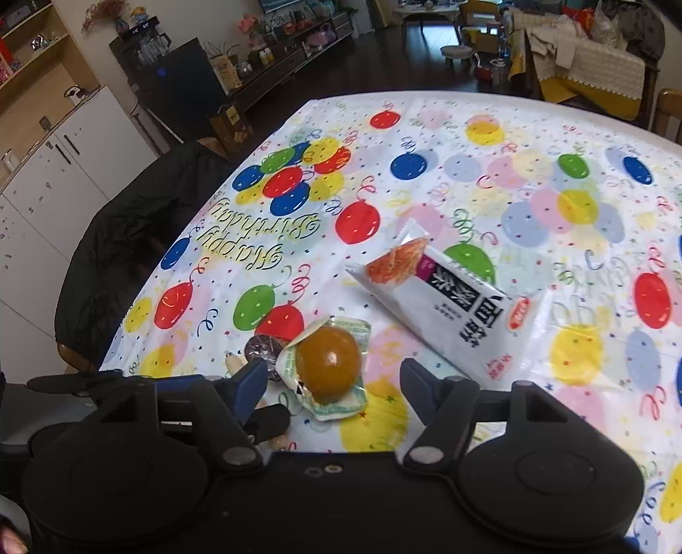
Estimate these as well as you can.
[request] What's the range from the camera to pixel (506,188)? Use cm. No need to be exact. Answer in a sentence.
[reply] It's 24 cm away.
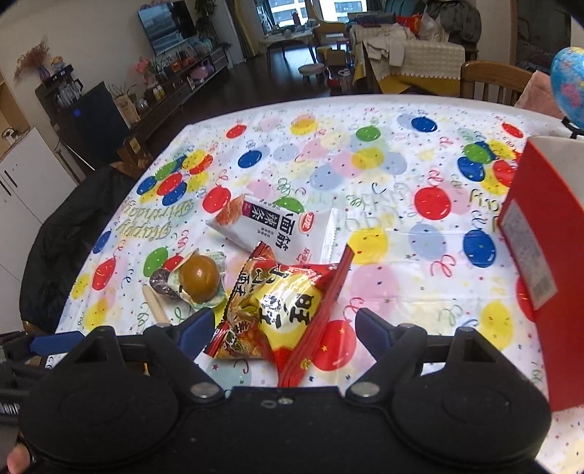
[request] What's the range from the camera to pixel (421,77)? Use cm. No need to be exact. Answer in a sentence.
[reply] It's 139 cm away.
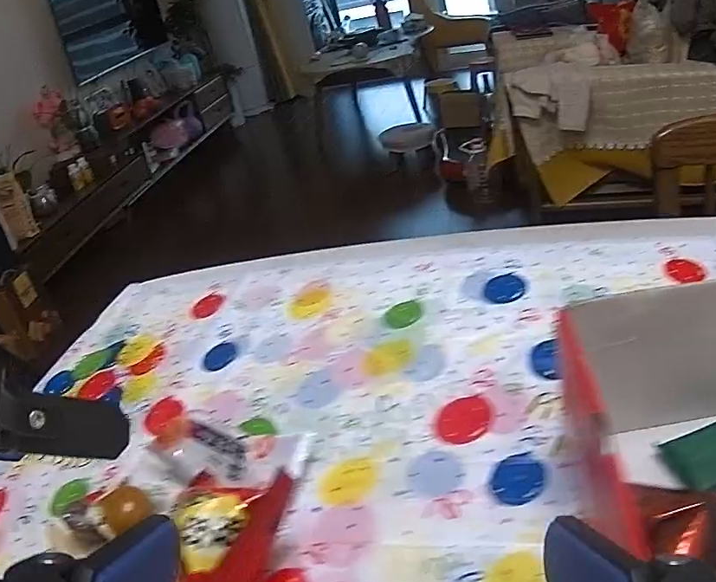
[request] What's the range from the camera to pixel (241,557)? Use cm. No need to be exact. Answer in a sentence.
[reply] It's 33 cm away.
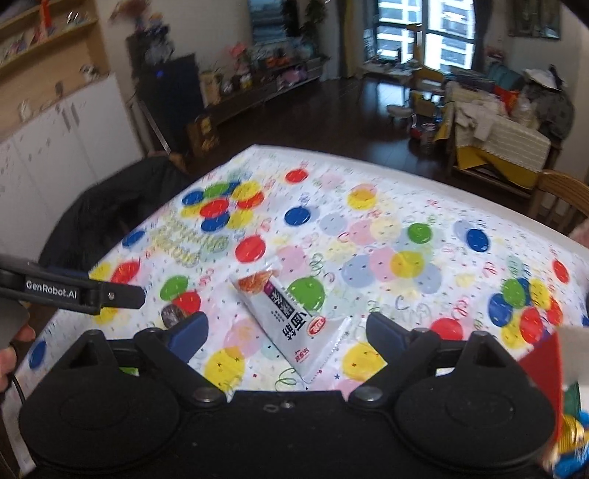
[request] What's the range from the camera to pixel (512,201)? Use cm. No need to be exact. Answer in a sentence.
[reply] It's 142 cm away.
